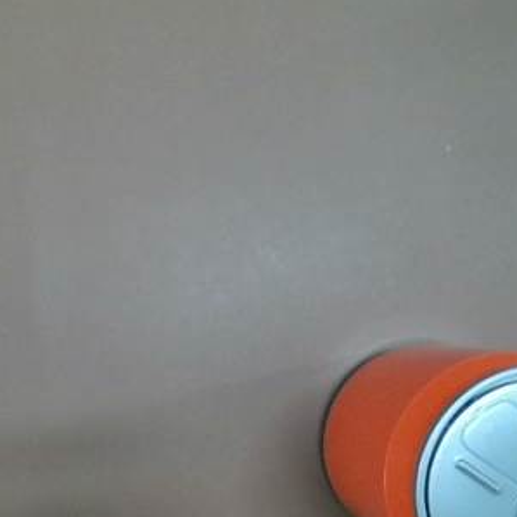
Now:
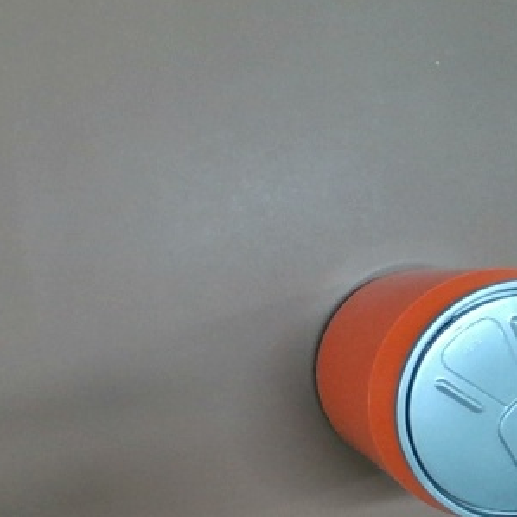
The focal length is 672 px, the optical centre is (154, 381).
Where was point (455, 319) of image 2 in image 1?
[476, 399]
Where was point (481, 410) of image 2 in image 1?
[499, 492]
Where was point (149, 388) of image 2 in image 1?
[155, 449]
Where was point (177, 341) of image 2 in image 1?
[185, 403]
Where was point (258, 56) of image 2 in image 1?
[278, 130]
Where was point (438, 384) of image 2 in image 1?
[457, 464]
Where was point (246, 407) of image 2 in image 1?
[251, 473]
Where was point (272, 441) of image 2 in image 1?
[276, 509]
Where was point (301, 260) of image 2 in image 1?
[312, 329]
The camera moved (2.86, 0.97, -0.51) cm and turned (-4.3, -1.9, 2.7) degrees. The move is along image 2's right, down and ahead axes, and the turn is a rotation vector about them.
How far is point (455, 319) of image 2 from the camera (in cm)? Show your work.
Match in image 1: (476, 399)
Lens distortion: small
Corrected for the turn = (476, 399) rotated by (4.3, 1.9, -2.7) degrees = (504, 332)
Disparity in x = 504 − 455 = 49 px
Pixels from centre = 504 − 154 = 350 px
Depth = (focal length × move right − pixels from centre × move ahead) / disparity = (672 × 2.86 − 350 × (-0.51)) / 49 = (1921.92 − (-178.5)) / 49 = 2100.42 / 49 = 42.9 cm
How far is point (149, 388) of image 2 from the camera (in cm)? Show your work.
Match in image 1: (155, 449)
Lens distortion: small
Corrected for the turn = (155, 449) rotated by (4.3, 1.9, -2.7) degrees = (179, 398)
Disparity in x = 179 − 149 = 30 px
Pixels from centre = 179 − 154 = 25 px
Depth = (focal length × move right − pixels from centre × move ahead) / disparity = (672 × 2.86 − 25 × (-0.51)) / 30 = (1921.92 − (-12.75)) / 30 = 1934.67 / 30 = 64.5 cm
